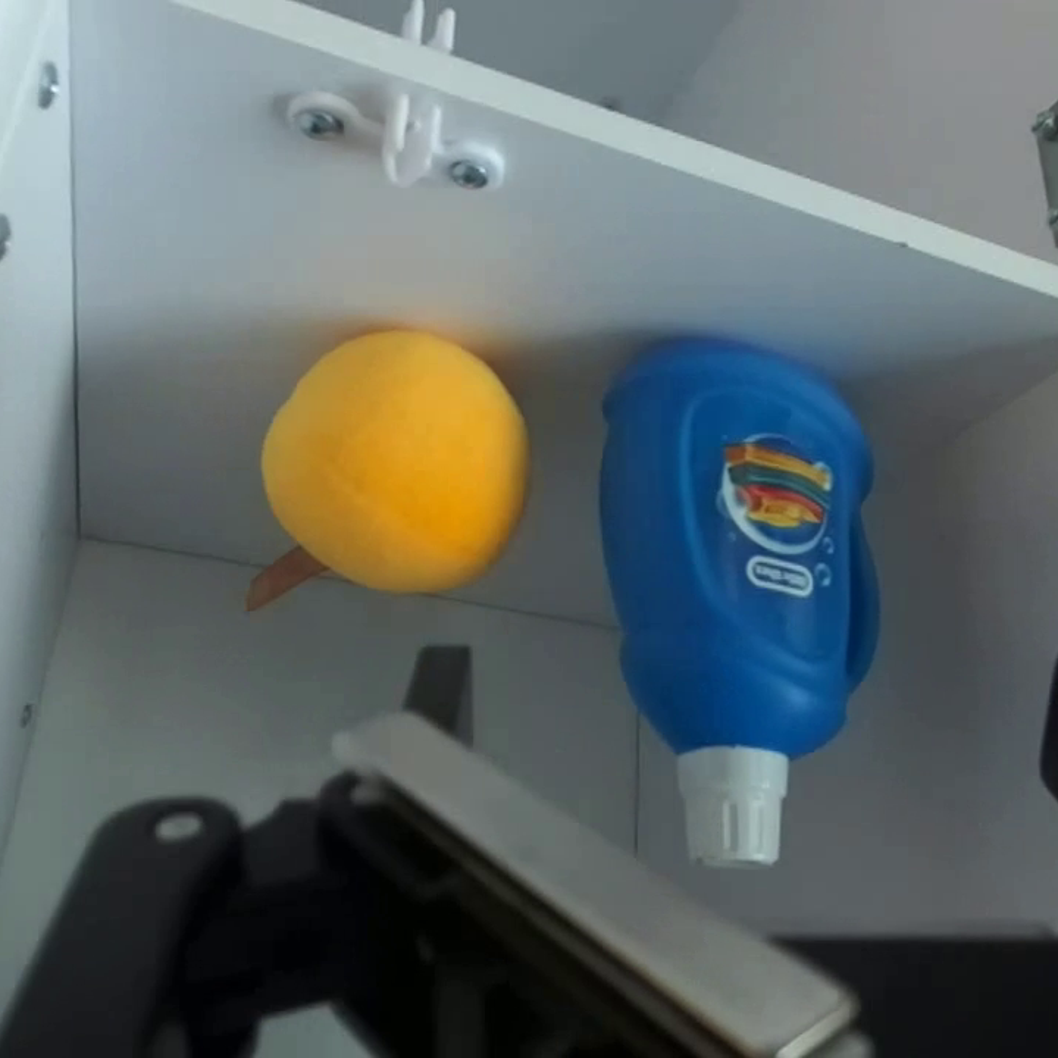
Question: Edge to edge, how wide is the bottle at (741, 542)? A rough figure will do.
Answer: About 7 cm across.

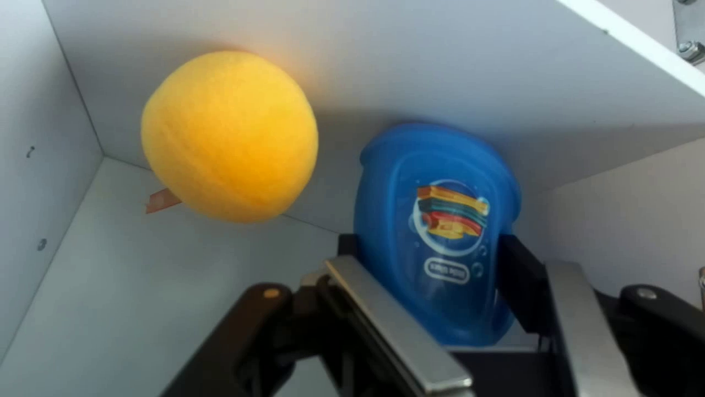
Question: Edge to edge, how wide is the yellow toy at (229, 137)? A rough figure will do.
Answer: About 6 cm across.

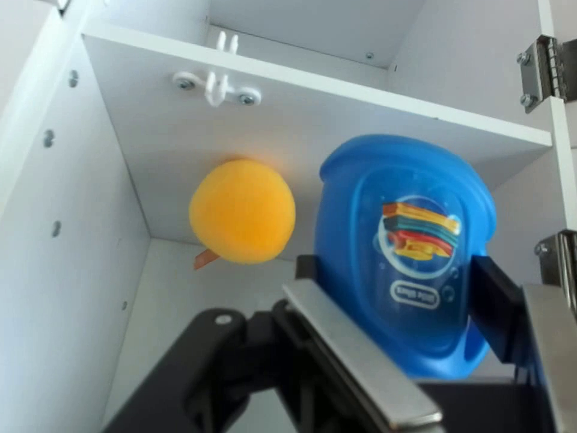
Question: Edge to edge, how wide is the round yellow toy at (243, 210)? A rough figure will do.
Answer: About 6 cm across.

